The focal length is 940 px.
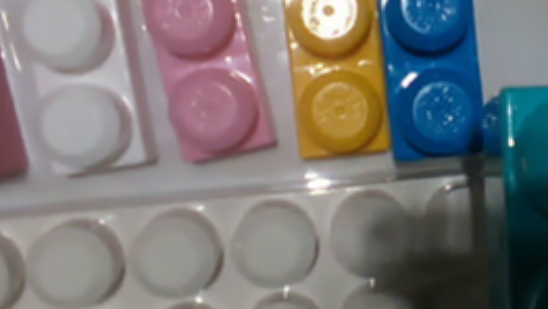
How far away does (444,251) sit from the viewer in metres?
0.313

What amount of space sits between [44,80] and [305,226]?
98mm

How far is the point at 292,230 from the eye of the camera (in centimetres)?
30.9

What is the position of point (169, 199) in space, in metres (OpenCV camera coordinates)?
(-0.036, 0.016, 0.342)

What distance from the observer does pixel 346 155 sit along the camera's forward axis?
0.334 metres

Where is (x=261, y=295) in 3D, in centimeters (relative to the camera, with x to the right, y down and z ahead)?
(-0.4, 4.7, 32.1)

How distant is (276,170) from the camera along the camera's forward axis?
0.341 metres

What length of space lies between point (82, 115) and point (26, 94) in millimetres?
44

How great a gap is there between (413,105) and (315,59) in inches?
1.75

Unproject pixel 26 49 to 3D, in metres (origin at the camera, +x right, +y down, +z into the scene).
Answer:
(-0.077, -0.033, 0.311)

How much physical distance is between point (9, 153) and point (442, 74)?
0.148 meters

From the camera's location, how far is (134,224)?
12.67 inches

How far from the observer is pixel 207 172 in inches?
13.50

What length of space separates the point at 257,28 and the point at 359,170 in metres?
0.062

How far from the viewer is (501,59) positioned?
33.4 centimetres

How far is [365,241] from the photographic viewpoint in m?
0.309

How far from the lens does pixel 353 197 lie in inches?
12.34

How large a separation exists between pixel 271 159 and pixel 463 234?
0.246 feet
